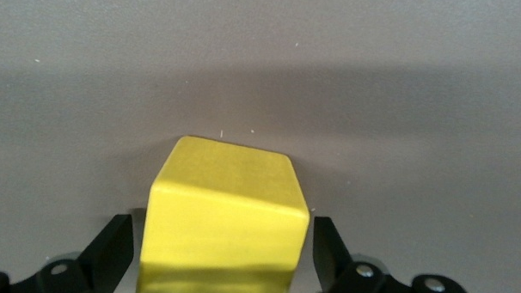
Current distance from fingertips to the yellow block at (225, 227)?
2.6 inches
